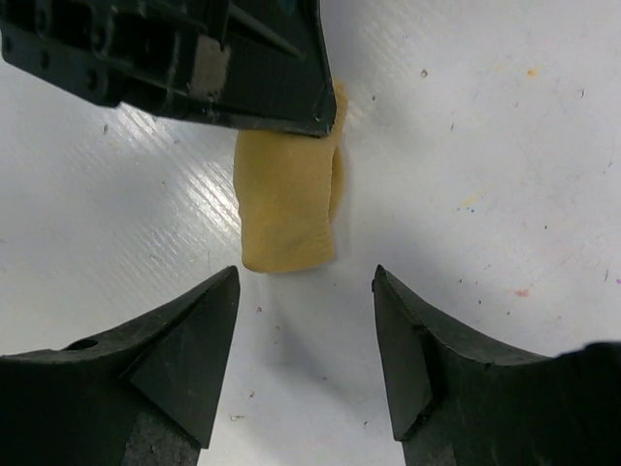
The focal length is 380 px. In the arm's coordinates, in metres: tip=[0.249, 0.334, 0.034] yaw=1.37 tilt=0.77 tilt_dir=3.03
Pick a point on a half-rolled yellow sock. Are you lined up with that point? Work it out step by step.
Half-rolled yellow sock: at (289, 175)
Going straight down, the gripper lands at: (308, 271)
Offset right in the image ≈ -0.006 m
Offset up in the image ≈ 0.040 m
Image right, in the arm's axes = (cos(yaw), sin(yaw)) = (cos(1.37), sin(1.37)) = (0.199, 0.980)
Image up, in the arm's axes = (-sin(yaw), cos(yaw)) = (-0.980, 0.199)
Move = offset right * image right + offset up * image up = -0.006 * (0.199, 0.980) + 0.040 * (-0.980, 0.199) = (-0.040, 0.002) m
Target = tip + move = (0.249, 0.334) + (-0.040, 0.002) = (0.209, 0.336) m
Distance to move = sqrt((-0.040)^2 + 0.002^2) = 0.040 m
Lined up (within 0.02 m)? 0.040 >= 0.02, so no
